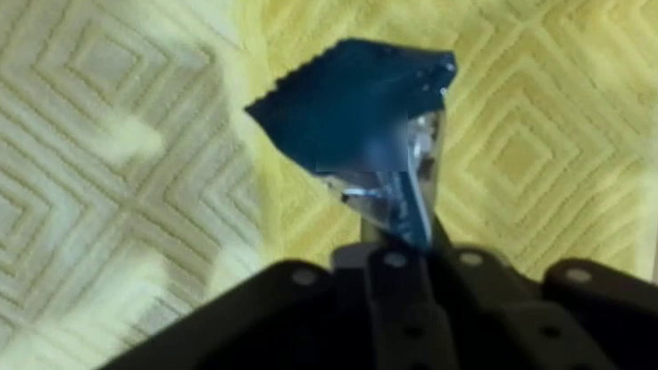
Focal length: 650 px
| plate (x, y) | Not in the image. |
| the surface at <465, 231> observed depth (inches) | 11 |
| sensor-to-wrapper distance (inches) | 5 |
